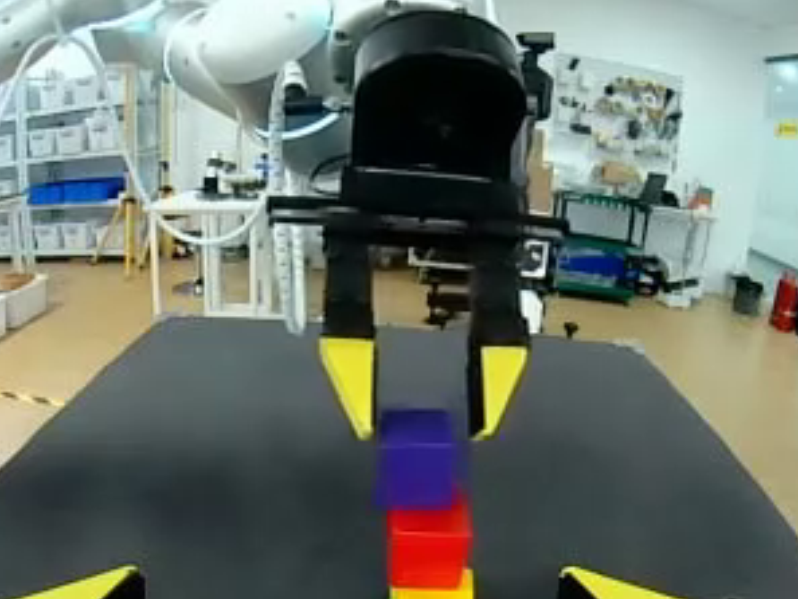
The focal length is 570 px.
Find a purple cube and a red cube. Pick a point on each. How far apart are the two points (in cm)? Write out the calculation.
Purple cube: pixel (417, 439), depth ≈ 21.0 cm
Red cube: pixel (428, 546), depth ≈ 20.9 cm
Gap across the image ≈ 4.2 cm
Depth gap = 21.0 - 20.9 = 0.1 cm
Distance = √(gap across the image² + depth gap²) = √(4.2² + 0.1²) = 4.2 cm
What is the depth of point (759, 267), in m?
4.164
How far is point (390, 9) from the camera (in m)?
0.242
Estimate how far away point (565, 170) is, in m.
4.232
